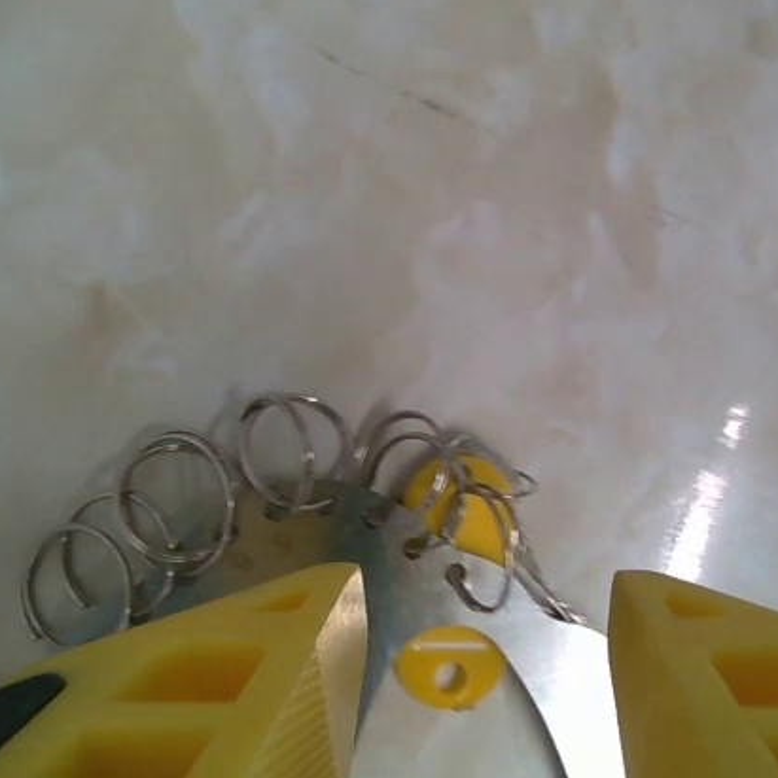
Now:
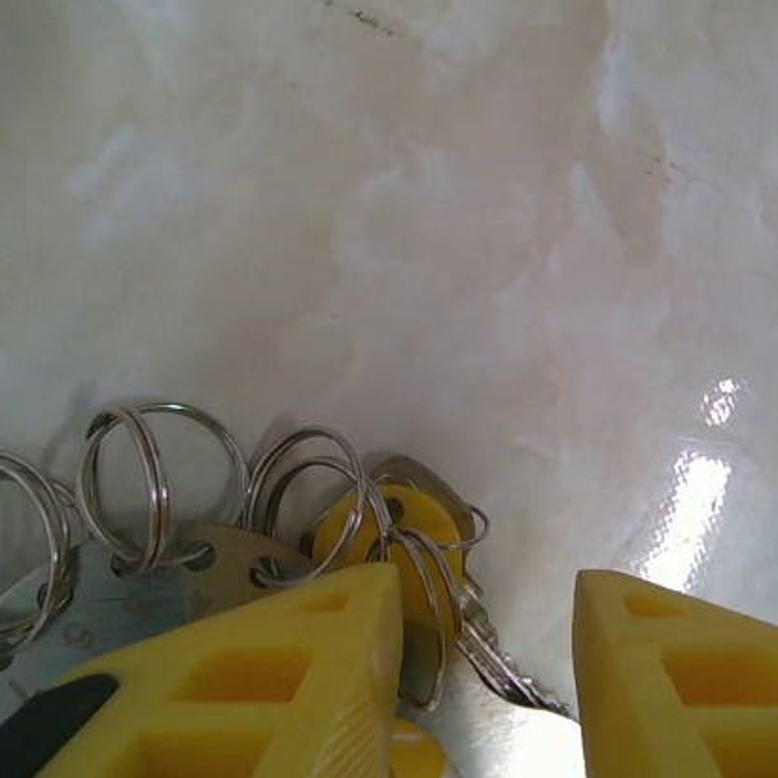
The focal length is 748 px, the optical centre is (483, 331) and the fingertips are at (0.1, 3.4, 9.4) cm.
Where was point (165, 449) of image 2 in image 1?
[309, 424]
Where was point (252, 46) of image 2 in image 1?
[349, 127]
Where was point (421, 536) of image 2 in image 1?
[491, 487]
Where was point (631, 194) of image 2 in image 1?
[635, 234]
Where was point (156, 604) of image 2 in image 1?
[296, 540]
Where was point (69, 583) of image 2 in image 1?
[235, 523]
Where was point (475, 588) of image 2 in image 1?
[521, 533]
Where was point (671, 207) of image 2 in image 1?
[666, 244]
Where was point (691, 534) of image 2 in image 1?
[687, 497]
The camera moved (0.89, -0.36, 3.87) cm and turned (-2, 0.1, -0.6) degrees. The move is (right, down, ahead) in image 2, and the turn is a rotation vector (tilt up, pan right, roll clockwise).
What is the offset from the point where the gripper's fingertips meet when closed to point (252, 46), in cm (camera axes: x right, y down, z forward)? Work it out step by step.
In image 1: (349, 127)
Lens distortion: small
Corrected for the turn = (349, 127) rotated by (2, -0.1, 0.6) degrees = (349, 97)
Disparity in x = 349 − 252 = 97 px
Pixels from centre = 349 − 483 = -134 px
Depth = (focal length × move right − pixels from centre × move ahead) / disparity = (748 × 0.89 − (-134) × 3.87) / 97 = (665.72 − (-518.58)) / 97 = 1184.3 / 97 = 12.2 cm
Right of the camera = (x − centre x) × depth / focal length = (252 − 483) × 12.2 / 748 = -3.8 cm
Down from the camera = (y − centre y) × depth / focal length = (46 − 331) × 12.2 / 748 = -4.6 cm
From the fingertips = (right, down, depth) − fingertips = (-3.8, -4.6, 12.2) − (0.1, 3.4, 9.4) = (-3.9, -8.0, 2.8) cm
Would the fingertips close on that exact spot? no
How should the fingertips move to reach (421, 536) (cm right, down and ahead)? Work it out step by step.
In image 1: (491, 487)
Lens distortion: small
Corrected for the turn = (491, 487) rotated by (2, -0.1, 0.6) degrees = (488, 460)
Disparity in y = 460 − 536 = -76 px
Pixels from centre = 460 − 331 = 129 px
Depth = (focal length × move down − pixels from centre × move ahead) / disparity = (748 × (-0.36) − 129 × 3.87) / (-76) = (-269.28 − 499.23) / (-76) = -768.51 / (-76) = 10.1 cm
Right of the camera = (x − centre x) × depth / focal length = (421 − 483) × 10.1 / 748 = -0.8 cm
Down from the camera = (y − centre y) × depth / focal length = (536 − 331) × 10.1 / 748 = 2.8 cm
From the fingertips = (right, down, depth) − fingertips = (-0.8, 2.8, 10.1) − (0.1, 3.4, 9.4) = (-0.9, -0.6, 0.7) cm
Would the fingertips close on that exact spot? maybe
